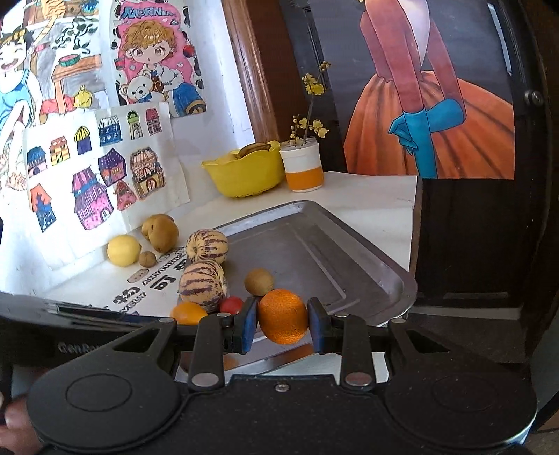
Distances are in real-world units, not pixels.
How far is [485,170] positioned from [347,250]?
686mm

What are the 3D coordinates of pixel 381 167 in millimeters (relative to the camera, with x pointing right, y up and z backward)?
(313, 236, -770)

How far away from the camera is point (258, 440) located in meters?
0.038

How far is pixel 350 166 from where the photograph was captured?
81.4 cm

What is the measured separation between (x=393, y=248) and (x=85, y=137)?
531 millimetres

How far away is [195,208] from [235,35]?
492 millimetres

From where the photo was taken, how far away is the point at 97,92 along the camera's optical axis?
35.0 cm

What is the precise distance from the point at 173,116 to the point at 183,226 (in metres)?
0.269

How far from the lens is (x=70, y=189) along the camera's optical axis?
0.341m

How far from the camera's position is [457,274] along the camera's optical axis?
80.9 cm

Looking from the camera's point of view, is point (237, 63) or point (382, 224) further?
point (237, 63)

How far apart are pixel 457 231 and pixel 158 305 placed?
2.886 feet

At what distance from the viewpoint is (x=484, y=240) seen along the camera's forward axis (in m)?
0.703

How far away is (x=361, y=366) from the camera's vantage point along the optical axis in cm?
6.2

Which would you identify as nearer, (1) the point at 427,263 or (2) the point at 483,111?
(2) the point at 483,111

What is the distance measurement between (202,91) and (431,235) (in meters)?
0.841

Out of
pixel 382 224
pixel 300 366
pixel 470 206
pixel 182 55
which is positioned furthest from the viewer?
pixel 470 206

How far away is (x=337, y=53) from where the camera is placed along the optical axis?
2.090 feet

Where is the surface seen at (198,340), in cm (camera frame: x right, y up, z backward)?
(-2.7, -3.1, -7.5)

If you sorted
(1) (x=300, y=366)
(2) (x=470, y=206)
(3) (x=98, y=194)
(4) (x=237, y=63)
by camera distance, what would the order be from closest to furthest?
1. (1) (x=300, y=366)
2. (3) (x=98, y=194)
3. (4) (x=237, y=63)
4. (2) (x=470, y=206)

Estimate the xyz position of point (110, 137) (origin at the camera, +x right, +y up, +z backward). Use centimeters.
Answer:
(-33.5, 20.1, -39.2)

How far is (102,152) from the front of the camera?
0.382m
